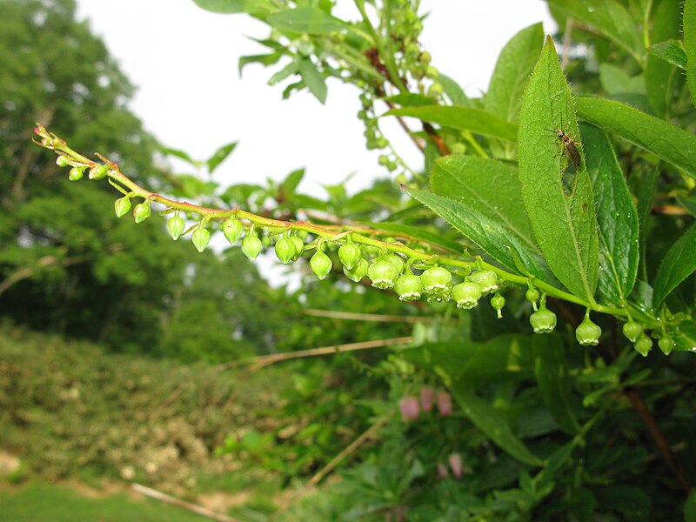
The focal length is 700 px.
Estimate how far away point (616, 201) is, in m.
0.139
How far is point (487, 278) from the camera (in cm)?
12.0
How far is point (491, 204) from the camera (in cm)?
14.4
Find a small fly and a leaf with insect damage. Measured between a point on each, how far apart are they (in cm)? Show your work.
Small fly: at (568, 145), depth ~ 12.4 cm
Leaf with insect damage: at (550, 186), depth ~ 12.4 cm
Gap across the image ~ 0.8 cm
Depth gap = 12.4 - 12.4 = 0.0 cm
Total distance = sqrt(gap across the image**2 + depth gap**2) = sqrt(0.8**2 + 0.0**2) = 0.8 cm
